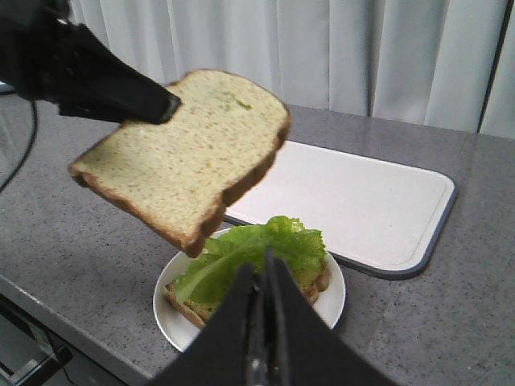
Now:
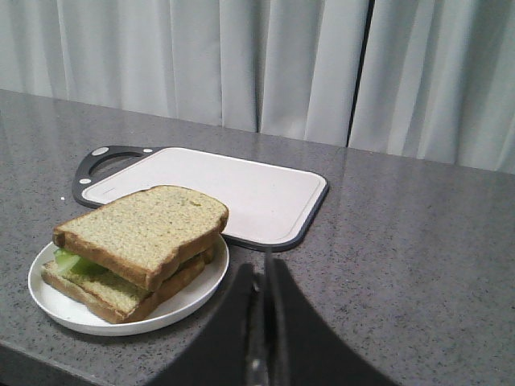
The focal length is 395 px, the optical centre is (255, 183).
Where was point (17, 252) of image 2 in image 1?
[142, 263]
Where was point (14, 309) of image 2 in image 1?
[142, 329]
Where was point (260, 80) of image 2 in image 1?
[374, 59]
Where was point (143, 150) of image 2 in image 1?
hidden
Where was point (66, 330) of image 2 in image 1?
hidden
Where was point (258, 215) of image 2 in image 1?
[374, 230]
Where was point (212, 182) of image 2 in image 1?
[322, 185]
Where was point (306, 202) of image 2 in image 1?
[431, 213]
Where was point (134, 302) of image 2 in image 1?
hidden
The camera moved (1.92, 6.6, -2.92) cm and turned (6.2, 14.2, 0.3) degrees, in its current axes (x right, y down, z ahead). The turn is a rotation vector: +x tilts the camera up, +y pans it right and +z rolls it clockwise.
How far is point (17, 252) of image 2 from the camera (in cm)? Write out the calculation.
Same point in image 1: (142, 263)
Lens distortion: small
Without the rotation = (142, 263) rotated by (-6.2, -14.2, -0.3) degrees = (20, 322)
Shift in y = 322 - 252 = 70 px
Pixels from centre = 322 - 183 = 139 px
Depth = (focal length * move down - pixels from centre * move ahead) / shift = (395 * 6.6 - 139 * (-2.92)) / 70 = (2607 - (-405.88)) / 70 = 3012.88 / 70 = 43.0 cm
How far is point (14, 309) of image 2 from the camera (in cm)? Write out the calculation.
Same point in image 1: (142, 329)
Lens distortion: small
Without the rotation = (142, 329) rotated by (-6.2, -14.2, -0.3) degrees = (17, 402)
Shift in y = 402 - 309 = 93 px
Pixels from centre = 402 - 183 = 219 px
Depth = (focal length * move down - pixels from centre * move ahead) / shift = (395 * 6.6 - 219 * (-2.92)) / 93 = (2607 - (-639.48)) / 93 = 3246.48 / 93 = 34.9 cm
